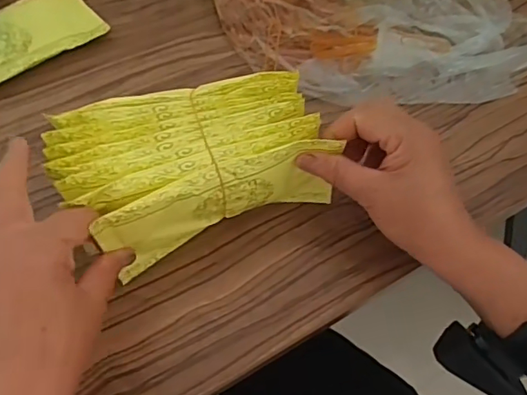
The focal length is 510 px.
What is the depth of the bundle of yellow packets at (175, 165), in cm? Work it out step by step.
Opposite edges: (61, 204), (304, 106)
Physical size ≈ 19.2 cm
Size in the image = √((304 − 61)² + (204 − 106)²) = 262 px
Depth = focal length × physical size ÷ size in the image = 510 × 19.2 ÷ 262 = 37.4 cm
